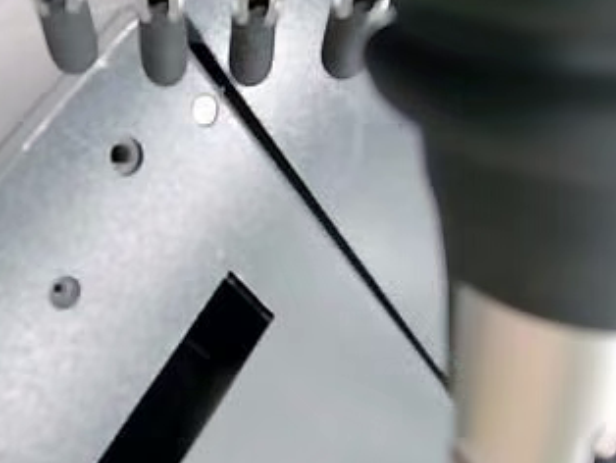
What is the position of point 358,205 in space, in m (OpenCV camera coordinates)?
(0.020, -0.011, 0.266)

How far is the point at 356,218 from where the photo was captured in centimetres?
26.6

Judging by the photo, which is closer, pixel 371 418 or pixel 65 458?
pixel 65 458

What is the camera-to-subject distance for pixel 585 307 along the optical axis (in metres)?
0.065

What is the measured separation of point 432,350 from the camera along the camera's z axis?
1.065 feet

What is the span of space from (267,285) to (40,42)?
12.7 cm

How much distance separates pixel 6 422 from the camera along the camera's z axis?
0.542 ft

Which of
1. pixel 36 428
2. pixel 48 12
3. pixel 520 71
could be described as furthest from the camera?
pixel 36 428

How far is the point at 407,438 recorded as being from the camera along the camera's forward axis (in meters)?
0.322

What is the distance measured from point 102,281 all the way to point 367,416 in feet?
0.530

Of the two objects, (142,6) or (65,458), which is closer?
(142,6)

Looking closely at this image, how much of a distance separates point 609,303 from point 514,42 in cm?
2.7

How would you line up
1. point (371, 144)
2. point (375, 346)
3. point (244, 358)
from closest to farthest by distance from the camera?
point (244, 358)
point (371, 144)
point (375, 346)

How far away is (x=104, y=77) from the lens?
177 mm

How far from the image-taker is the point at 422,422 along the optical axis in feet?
1.086

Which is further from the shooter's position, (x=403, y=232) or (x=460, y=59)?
(x=403, y=232)

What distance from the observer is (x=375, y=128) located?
268 mm

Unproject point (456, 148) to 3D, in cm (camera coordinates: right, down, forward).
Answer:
(1.4, -0.8, 6.3)

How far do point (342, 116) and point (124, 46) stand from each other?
99 millimetres

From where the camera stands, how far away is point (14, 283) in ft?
0.533

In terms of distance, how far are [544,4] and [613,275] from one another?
1.04 inches

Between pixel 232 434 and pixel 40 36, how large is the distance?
17.2 cm

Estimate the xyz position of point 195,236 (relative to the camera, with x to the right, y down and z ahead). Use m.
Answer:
(-0.039, 0.002, 0.207)
